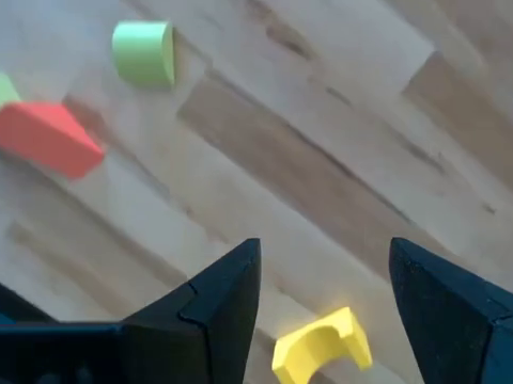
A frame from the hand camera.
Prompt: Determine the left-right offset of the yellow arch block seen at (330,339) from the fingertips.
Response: right by 14 millimetres

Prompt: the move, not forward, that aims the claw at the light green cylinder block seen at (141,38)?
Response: left by 98 millimetres / up by 69 millimetres

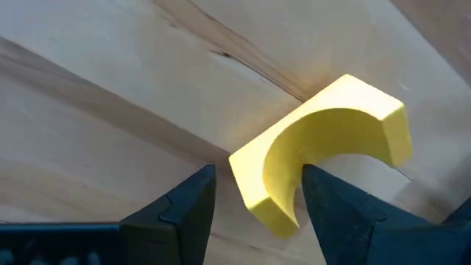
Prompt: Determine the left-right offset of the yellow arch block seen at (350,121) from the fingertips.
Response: right by 31 millimetres

